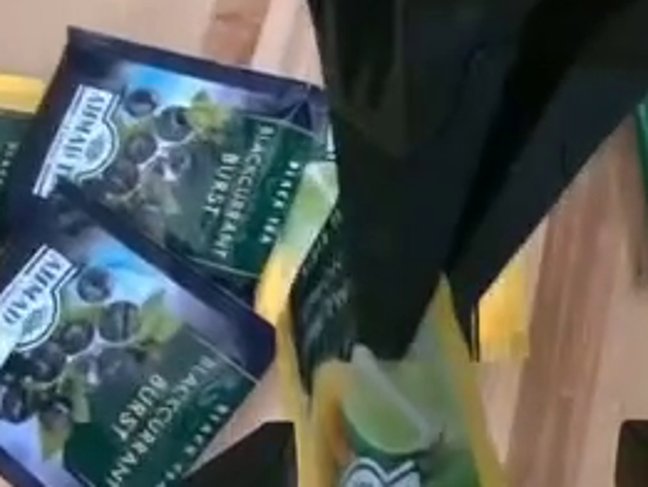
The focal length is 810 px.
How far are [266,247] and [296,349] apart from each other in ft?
0.17

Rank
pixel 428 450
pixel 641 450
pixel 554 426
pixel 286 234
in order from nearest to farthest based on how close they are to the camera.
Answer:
pixel 641 450 < pixel 428 450 < pixel 554 426 < pixel 286 234

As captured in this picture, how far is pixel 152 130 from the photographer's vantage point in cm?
21.8

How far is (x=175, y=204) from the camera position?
0.686 feet

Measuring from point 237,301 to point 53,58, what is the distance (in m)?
0.10

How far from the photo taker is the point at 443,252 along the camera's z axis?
115 millimetres

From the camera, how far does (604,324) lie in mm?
190

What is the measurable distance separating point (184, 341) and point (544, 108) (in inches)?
4.44

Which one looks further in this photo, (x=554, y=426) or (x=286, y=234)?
(x=286, y=234)

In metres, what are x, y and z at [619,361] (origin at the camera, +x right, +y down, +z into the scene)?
(0.071, 0.028, 0.186)

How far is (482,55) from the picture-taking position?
10.3cm

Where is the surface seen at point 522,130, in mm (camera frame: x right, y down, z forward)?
(27, -15, 110)

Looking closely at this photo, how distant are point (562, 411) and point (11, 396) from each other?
0.425 ft

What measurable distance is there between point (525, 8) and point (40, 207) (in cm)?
15.0

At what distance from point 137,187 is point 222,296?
0.126 feet

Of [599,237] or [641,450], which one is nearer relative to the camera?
[641,450]

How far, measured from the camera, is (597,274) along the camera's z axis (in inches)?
7.71

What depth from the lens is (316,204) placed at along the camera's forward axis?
20.7 cm

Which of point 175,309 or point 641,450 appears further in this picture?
point 175,309

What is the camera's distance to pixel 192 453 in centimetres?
18.2

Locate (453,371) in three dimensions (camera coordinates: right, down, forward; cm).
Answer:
(1.9, 1.8, 11.3)

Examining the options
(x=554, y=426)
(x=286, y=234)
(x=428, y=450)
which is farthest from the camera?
(x=286, y=234)

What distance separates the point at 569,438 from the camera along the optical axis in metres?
0.18
